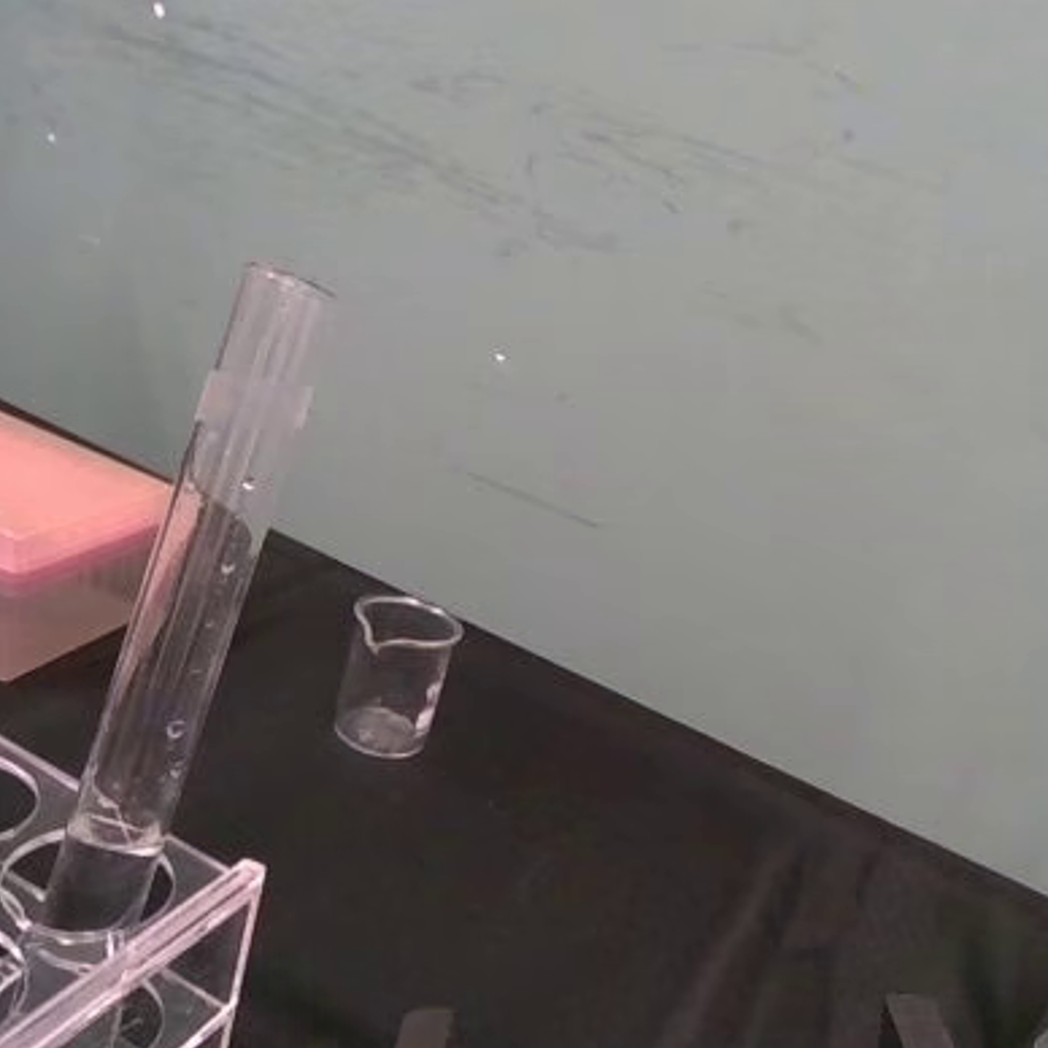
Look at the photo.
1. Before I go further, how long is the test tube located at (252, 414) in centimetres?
About 12.9 cm, I think.
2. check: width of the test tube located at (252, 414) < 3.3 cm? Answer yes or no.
Yes.
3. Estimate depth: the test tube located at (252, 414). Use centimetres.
I'd say 18.7 cm.
